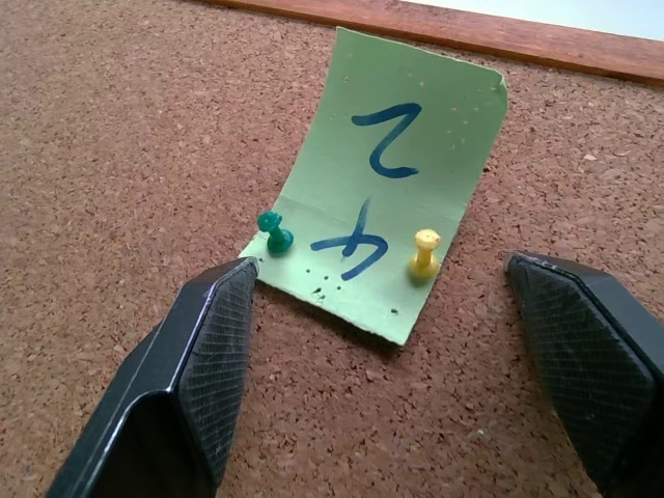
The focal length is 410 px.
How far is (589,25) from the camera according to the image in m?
0.15

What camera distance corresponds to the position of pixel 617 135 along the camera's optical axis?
0.413 feet

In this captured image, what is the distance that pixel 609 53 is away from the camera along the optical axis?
0.459ft

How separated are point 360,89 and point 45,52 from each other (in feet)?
0.51

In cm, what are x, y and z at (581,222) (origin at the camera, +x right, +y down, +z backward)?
(7.1, -0.7, -11.3)

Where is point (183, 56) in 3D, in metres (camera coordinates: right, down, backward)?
(-0.059, -0.079, -0.167)

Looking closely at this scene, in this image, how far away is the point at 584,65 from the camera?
0.454 ft

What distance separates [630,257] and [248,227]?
0.347 feet

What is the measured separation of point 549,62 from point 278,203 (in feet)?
0.35

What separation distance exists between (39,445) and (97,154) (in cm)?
9.5

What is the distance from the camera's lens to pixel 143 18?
18.4 centimetres

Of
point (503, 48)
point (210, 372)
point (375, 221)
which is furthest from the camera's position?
point (503, 48)

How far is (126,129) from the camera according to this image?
0.15m

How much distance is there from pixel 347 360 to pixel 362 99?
0.07 meters

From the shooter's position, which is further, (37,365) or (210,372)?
(37,365)

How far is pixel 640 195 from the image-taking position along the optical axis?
11.5cm

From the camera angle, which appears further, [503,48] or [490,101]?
[503,48]

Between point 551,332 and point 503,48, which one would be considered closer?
point 551,332

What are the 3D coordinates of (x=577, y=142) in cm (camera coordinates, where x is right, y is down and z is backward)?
(7.9, -3.3, -12.6)

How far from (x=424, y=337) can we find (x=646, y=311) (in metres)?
0.05

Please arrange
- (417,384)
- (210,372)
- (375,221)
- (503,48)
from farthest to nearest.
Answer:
(503,48), (375,221), (417,384), (210,372)

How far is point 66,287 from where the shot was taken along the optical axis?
0.12 metres

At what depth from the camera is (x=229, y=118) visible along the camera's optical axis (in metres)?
0.15
